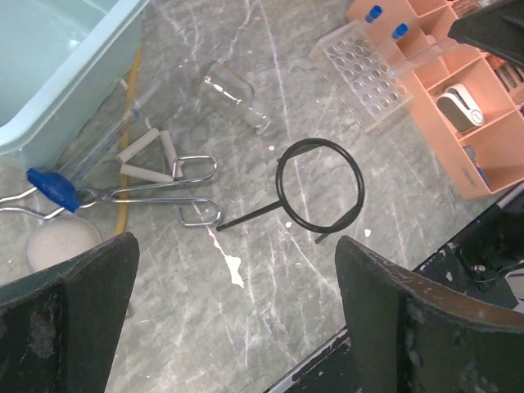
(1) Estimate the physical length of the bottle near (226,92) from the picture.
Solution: Approx. 9 centimeters.
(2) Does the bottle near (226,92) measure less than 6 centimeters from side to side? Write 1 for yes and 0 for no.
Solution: 1
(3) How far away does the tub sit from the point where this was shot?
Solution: Approx. 36 centimeters.
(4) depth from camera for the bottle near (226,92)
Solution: Approx. 40 centimeters.
